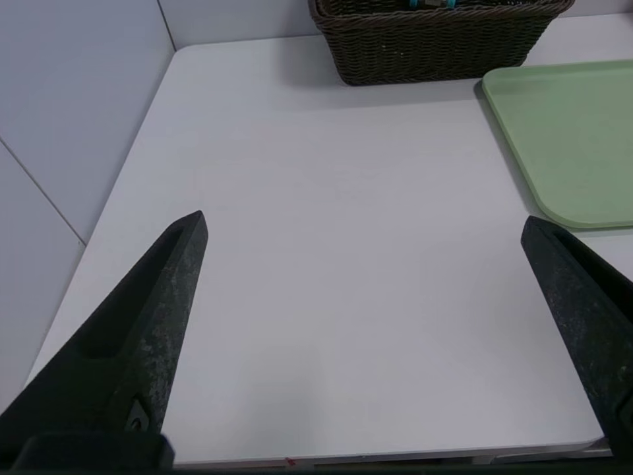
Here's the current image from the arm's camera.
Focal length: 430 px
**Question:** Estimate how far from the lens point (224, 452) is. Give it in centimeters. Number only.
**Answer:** 27.6

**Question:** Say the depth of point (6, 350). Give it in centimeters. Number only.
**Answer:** 31.4

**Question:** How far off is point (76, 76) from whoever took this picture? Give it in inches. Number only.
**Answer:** 16.7

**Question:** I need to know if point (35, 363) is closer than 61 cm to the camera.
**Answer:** yep

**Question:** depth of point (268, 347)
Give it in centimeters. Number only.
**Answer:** 32.2

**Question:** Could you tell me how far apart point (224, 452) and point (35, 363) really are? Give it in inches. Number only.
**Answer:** 6.9

